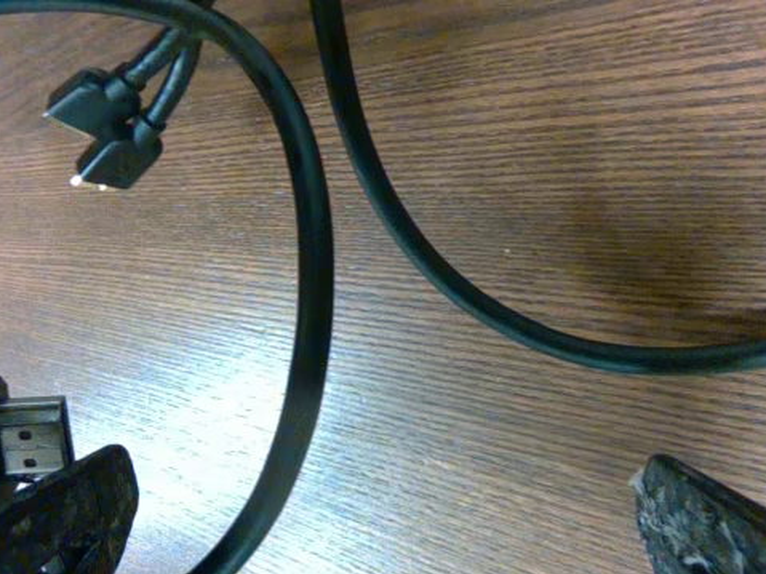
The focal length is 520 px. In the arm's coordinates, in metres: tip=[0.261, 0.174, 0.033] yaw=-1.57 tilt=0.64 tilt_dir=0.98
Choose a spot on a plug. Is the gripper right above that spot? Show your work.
Plug: pixel (114, 162)
Spot straight below the gripper: (484, 410)
Error right in the image ≈ -0.100 m
Error up in the image ≈ 0.065 m
Image right, in the arm's axes = (cos(yaw), sin(yaw)) = (cos(-1.57), sin(-1.57)) = (0.001, -1.000)
Image up, in the arm's axes = (-sin(yaw), cos(yaw)) = (1.000, 0.001)
Move = error right · image right + error up · image up = -0.100 · (0.001, -1.000) + 0.065 · (1.000, 0.001) = (0.065, 0.100) m
Target = tip + move = (0.261, 0.174) + (0.065, 0.100) = (0.326, 0.274) m
Distance to move = √(0.065² + 0.100²) = 0.119 m
Lined up (within 0.02 m)? 0.119 ≥ 0.02, so no
